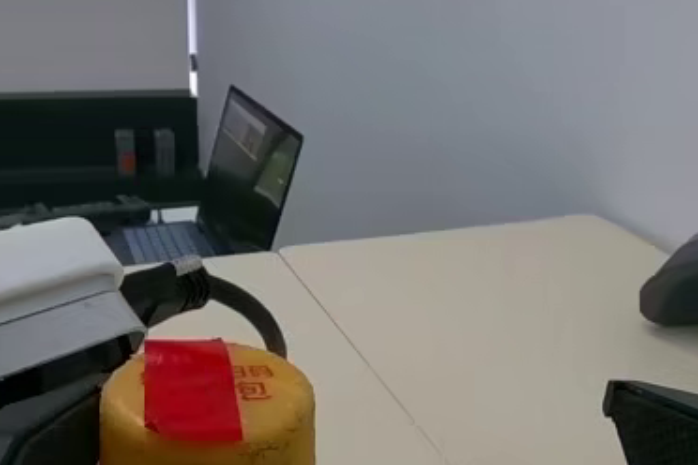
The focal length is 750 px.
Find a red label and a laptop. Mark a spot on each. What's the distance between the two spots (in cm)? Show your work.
Red label: pixel (188, 374), depth ≈ 9.2 cm
Laptop: pixel (254, 152), depth ≈ 93.4 cm
Offset across the image ≈ 23.2 cm
Depth offset = 93.4 - 9.2 = 84.2 cm
Straight-line distance = √(offset across the image² + depth offset²) = √(23.2² + 84.2²) = 87.3 cm
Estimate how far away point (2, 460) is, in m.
0.07
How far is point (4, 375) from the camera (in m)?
0.12
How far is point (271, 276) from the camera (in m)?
0.68
